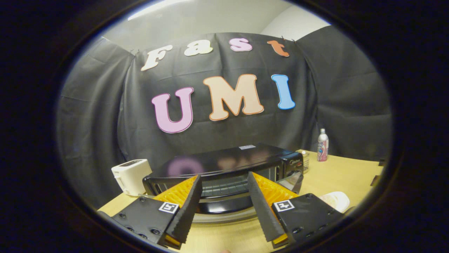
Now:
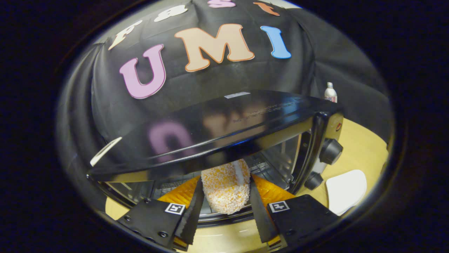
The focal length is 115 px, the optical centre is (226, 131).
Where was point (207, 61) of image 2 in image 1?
[227, 113]
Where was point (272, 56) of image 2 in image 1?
[278, 107]
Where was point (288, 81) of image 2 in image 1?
[291, 130]
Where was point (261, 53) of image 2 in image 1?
[269, 105]
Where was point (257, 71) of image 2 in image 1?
[265, 123]
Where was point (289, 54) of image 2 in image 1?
[293, 104]
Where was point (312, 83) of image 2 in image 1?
[313, 127]
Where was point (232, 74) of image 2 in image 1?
[245, 124]
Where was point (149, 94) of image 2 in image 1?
[176, 131]
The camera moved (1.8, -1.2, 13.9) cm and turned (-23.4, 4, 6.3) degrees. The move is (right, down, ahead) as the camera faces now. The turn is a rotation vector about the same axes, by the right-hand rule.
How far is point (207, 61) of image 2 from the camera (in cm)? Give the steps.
In image 1: (227, 113)
Lens distortion: too large to triangulate
Estimated depth: about 45.1 cm
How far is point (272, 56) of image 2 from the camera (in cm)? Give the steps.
In image 1: (278, 107)
Lens distortion: too large to triangulate
Estimated depth: about 48.8 cm
